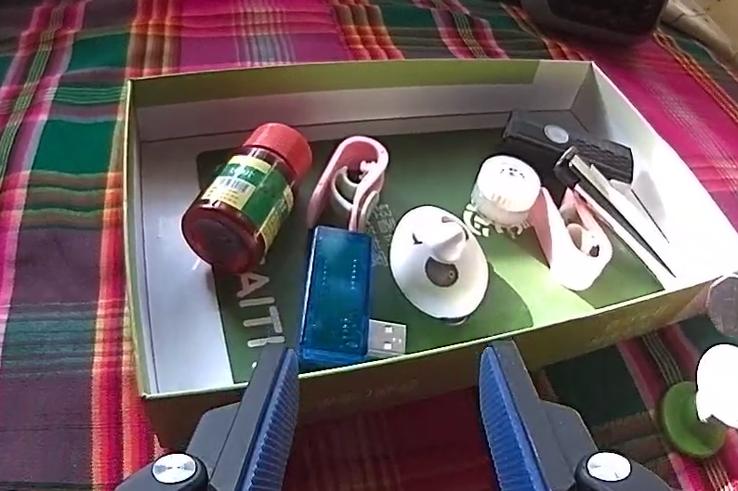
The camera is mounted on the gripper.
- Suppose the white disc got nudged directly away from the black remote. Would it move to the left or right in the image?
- Left.
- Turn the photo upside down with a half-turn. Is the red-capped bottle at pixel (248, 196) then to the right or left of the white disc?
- Right.
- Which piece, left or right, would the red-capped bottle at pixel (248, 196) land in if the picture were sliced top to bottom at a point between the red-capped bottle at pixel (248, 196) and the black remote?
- Left.
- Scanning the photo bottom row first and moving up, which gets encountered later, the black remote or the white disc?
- The black remote.
